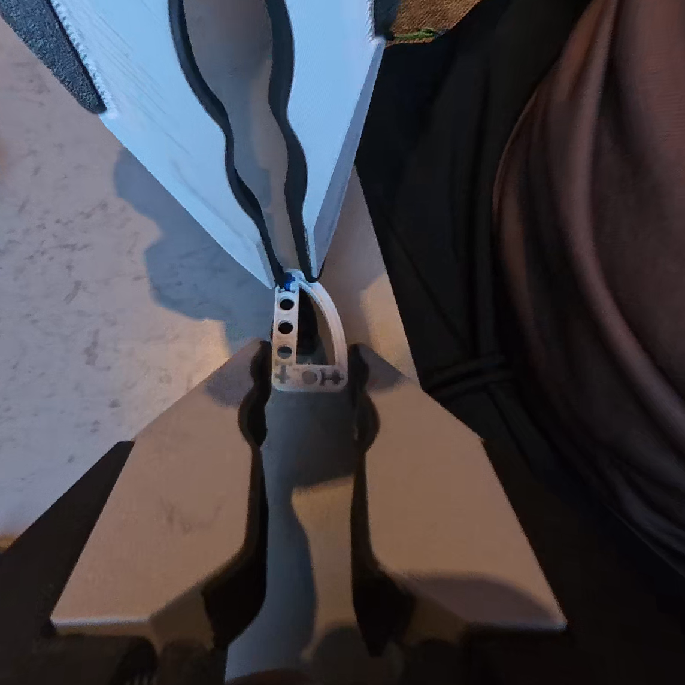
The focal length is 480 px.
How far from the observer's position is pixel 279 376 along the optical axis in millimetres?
146

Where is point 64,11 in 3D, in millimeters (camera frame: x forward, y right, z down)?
(95, -53, -61)

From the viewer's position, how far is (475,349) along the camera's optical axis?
274mm

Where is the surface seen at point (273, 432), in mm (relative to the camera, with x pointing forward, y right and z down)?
(156, -23, 31)

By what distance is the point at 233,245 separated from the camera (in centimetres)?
13.8

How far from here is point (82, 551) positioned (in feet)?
0.220

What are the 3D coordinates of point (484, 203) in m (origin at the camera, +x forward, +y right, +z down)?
(0.287, 0.077, -0.075)

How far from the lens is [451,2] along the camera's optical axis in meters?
1.131

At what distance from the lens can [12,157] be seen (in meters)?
0.182

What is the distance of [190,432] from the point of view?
9.3 cm

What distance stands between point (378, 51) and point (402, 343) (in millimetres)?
85

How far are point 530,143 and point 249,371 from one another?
0.202 metres

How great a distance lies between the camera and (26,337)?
0.527 feet

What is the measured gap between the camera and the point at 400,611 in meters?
0.066
